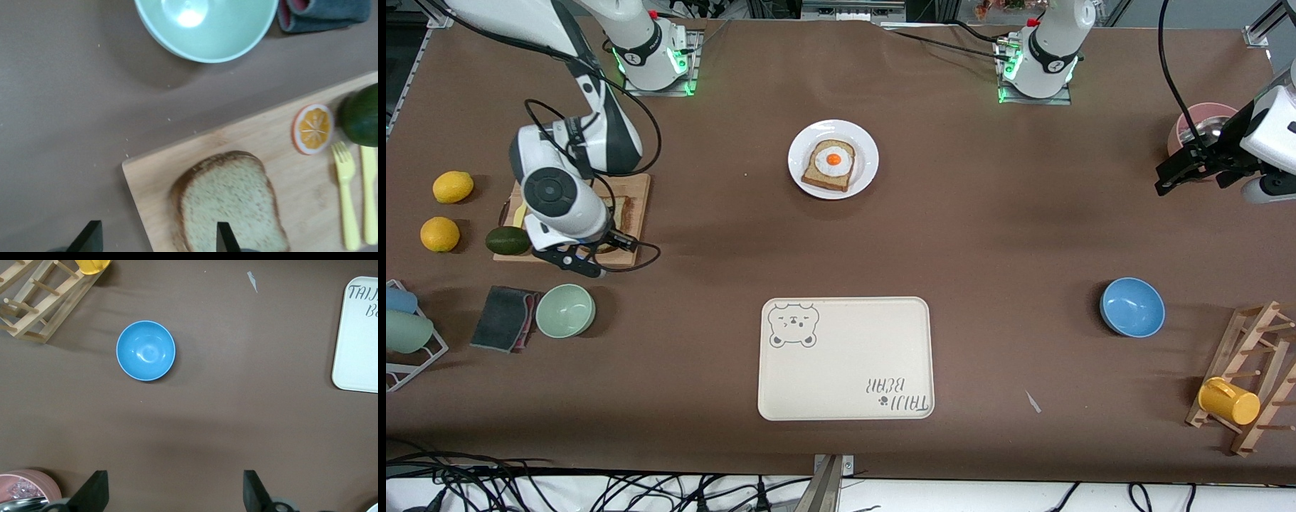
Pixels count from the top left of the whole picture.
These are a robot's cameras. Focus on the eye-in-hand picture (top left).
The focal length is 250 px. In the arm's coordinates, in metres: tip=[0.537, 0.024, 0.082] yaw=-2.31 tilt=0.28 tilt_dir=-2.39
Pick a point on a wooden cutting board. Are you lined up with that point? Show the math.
Wooden cutting board: pixel (163, 173)
Going straight down, the gripper lands at: (143, 192)
Error right in the picture: about 0.021 m
Error up in the picture: about 0.017 m
Picture right, in the arm's axes = (cos(yaw), sin(yaw)) = (cos(-2.31), sin(-2.31)) = (-0.674, -0.739)
Picture up, in the arm's axes = (-sin(yaw), cos(yaw)) = (0.739, -0.674)
Move = error right * picture right + error up * picture up = 0.021 * (-0.674, -0.739) + 0.017 * (0.739, -0.674) = (-0.002, -0.027) m
New position = tip + move = (0.537, 0.024) + (-0.002, -0.027) = (0.535, -0.003) m
Length of the move = sqrt((-0.002)^2 + (-0.027)^2) = 0.027 m
Lined up (within 0.02 m)? 0.027 >= 0.02, so no
